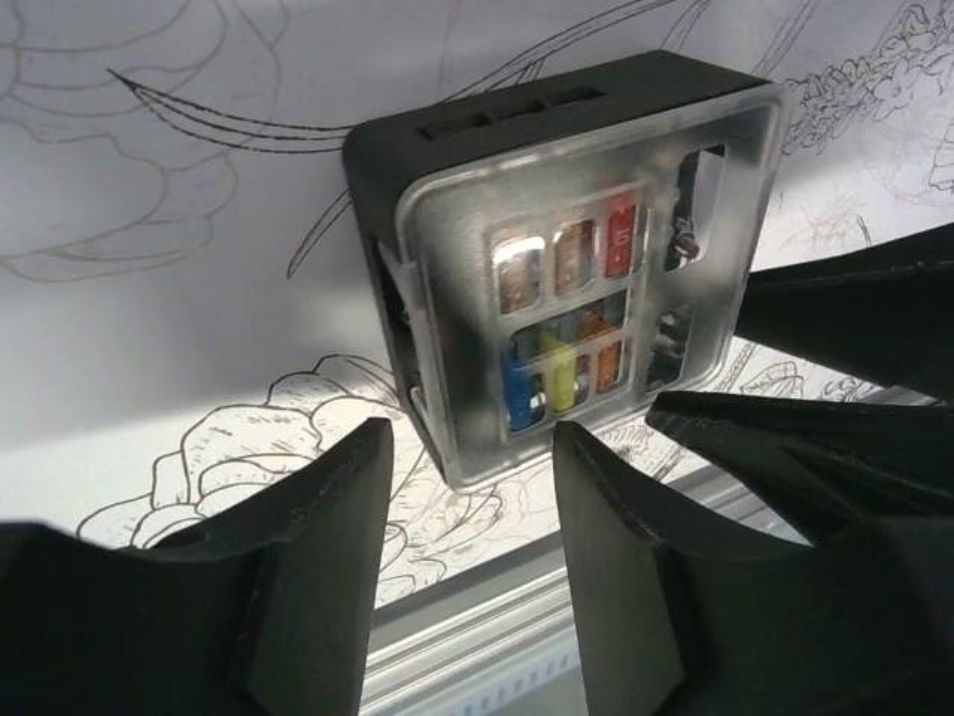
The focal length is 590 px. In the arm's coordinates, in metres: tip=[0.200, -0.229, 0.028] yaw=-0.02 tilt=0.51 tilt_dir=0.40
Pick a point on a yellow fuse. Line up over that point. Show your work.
Yellow fuse: pixel (561, 354)
Going straight down, the gripper lands at: (453, 430)
Offset right in the image ≈ 0.024 m
Offset up in the image ≈ 0.023 m
Image right, in the arm's axes = (cos(yaw), sin(yaw)) = (cos(-0.02), sin(-0.02)) = (1.000, -0.020)
Image up, in the arm's axes = (-sin(yaw), cos(yaw)) = (0.020, 1.000)
Move = offset right × image right + offset up × image up = 0.024 × (1.000, -0.020) + 0.023 × (0.020, 1.000) = (0.024, 0.023) m
Goal = tip + move = (0.200, -0.229) + (0.024, 0.023) = (0.224, -0.206) m
Length of the move = √(0.024² + 0.023²) = 0.033 m
Lined up to begin with (within 0.02 m)? 0.033 ≥ 0.02, so no
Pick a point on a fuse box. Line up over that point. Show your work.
Fuse box: pixel (561, 224)
Going straight down, the gripper lands at: (453, 430)
Offset right in the image ≈ 0.020 m
Offset up in the image ≈ 0.056 m
Image right, in the arm's axes = (cos(yaw), sin(yaw)) = (cos(-0.02), sin(-0.02)) = (1.000, -0.020)
Image up, in the arm's axes = (-sin(yaw), cos(yaw)) = (0.020, 1.000)
Move = offset right × image right + offset up × image up = 0.020 × (1.000, -0.020) + 0.056 × (0.020, 1.000) = (0.021, 0.056) m
Goal = tip + move = (0.200, -0.229) + (0.021, 0.056) = (0.221, -0.173) m
Length of the move = √(0.021² + 0.056²) = 0.060 m
Lined up to begin with (within 0.02 m)? 0.060 ≥ 0.02, so no
